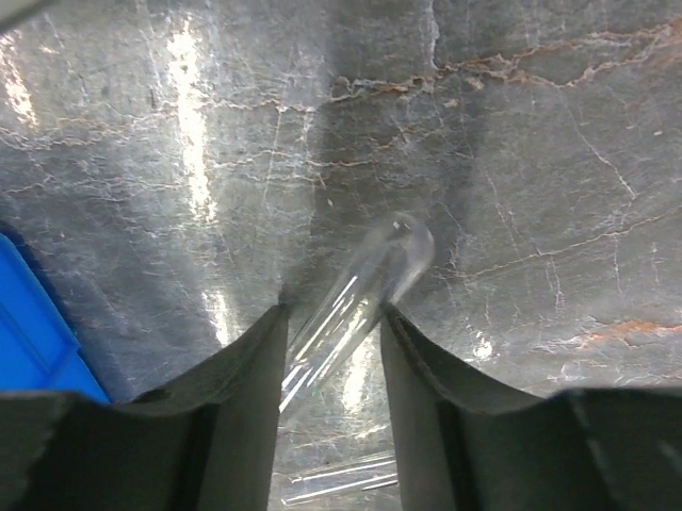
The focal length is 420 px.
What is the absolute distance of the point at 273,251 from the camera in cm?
13.8

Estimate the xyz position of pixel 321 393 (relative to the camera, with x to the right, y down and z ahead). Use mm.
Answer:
(-8, 59, 178)

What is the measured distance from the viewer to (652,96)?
10.5cm

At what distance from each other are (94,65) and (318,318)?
0.338 ft

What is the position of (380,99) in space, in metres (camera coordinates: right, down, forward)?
(0.011, -0.041, 0.108)

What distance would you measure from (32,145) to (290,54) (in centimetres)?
8.1

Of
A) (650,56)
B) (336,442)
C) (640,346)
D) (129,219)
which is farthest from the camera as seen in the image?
(336,442)

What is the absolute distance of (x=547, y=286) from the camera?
14.1 cm

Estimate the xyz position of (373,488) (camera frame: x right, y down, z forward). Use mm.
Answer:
(19, 125, 223)

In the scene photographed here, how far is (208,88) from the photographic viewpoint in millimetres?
109

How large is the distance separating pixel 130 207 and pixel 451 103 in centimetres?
10.0

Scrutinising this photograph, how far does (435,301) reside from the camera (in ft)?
0.481

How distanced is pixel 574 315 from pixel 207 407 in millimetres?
135

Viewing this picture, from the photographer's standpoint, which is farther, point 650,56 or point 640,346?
point 640,346

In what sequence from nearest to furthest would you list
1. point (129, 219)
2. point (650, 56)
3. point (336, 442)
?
point (650, 56) → point (129, 219) → point (336, 442)

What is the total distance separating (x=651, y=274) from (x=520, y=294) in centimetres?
4.2

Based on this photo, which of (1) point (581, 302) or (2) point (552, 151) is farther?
(1) point (581, 302)

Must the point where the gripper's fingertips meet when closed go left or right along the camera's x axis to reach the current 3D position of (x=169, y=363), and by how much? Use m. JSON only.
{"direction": "left", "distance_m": 0.068}

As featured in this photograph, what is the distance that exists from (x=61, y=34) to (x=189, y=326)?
3.95 inches

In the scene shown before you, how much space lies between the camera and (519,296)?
0.471 feet

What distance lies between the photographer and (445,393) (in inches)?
2.76

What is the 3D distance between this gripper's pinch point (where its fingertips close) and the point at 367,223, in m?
0.038

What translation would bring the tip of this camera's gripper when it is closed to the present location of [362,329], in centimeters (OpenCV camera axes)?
(1.1, 0.7, 0.7)

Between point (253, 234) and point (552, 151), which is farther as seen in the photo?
point (253, 234)

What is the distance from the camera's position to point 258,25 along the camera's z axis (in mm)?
100

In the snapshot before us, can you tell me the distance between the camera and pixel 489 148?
0.115m

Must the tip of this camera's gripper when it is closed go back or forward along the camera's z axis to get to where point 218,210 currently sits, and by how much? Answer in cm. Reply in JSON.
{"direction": "back", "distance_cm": 1.9}
